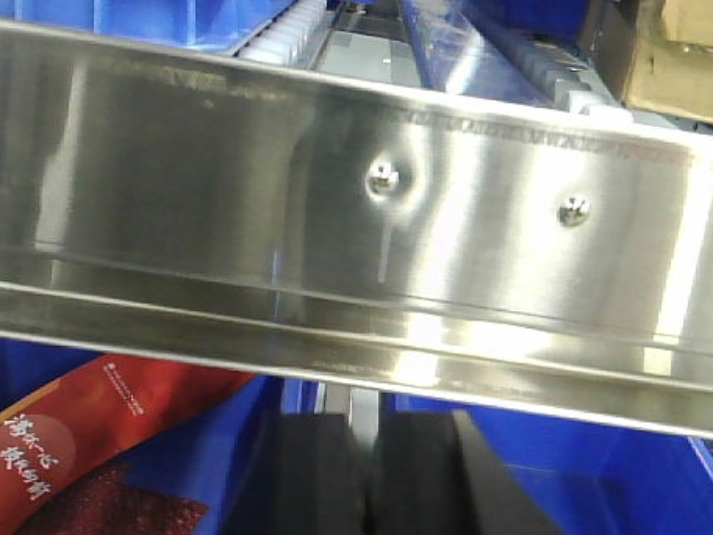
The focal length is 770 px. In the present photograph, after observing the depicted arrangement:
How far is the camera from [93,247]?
23.7 cm

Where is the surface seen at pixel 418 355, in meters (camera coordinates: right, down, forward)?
(0.021, 0.030, 0.261)

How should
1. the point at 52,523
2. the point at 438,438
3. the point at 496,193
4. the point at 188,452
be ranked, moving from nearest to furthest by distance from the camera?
the point at 438,438 → the point at 496,193 → the point at 52,523 → the point at 188,452

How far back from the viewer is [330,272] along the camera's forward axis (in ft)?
0.789

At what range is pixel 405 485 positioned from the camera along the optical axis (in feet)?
0.322

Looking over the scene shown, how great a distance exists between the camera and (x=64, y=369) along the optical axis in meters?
0.862

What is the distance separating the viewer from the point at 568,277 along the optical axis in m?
0.241

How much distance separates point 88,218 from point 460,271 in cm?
11.4

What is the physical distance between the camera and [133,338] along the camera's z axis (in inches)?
10.18

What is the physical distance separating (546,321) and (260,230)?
95 millimetres

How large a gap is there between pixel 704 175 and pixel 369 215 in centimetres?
9.8

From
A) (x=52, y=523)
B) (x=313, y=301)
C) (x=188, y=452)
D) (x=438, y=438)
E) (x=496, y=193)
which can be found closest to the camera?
(x=438, y=438)

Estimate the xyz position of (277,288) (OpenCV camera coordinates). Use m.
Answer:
(-0.025, 0.007, 0.243)

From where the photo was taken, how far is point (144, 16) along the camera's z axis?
0.893ft

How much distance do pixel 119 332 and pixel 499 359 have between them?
0.416ft

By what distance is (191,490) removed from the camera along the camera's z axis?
84.5 centimetres

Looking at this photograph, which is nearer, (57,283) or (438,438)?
(438,438)

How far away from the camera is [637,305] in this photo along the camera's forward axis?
24.4cm

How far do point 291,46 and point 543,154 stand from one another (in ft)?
0.775

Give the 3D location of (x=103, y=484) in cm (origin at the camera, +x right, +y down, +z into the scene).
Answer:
(-26.6, 22.9, 82.8)

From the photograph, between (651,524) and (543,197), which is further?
(651,524)

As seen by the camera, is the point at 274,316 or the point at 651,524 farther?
the point at 651,524

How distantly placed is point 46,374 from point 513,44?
1.980 ft
